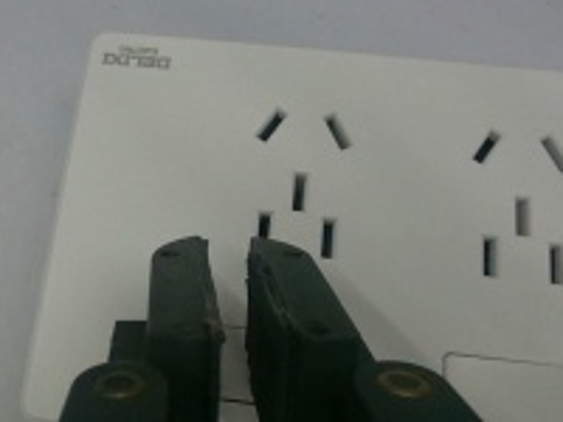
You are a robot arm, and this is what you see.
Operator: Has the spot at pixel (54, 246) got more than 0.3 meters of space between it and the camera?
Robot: no
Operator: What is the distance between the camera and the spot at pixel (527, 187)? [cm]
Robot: The camera is 13.5 centimeters from the spot at pixel (527, 187).
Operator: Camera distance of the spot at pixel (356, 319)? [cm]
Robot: Its depth is about 12.2 centimeters.
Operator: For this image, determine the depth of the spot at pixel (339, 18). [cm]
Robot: Around 17.3 centimeters.
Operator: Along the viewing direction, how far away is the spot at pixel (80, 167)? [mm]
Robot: Close to 126 millimeters.
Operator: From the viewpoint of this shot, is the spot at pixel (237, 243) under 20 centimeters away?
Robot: yes
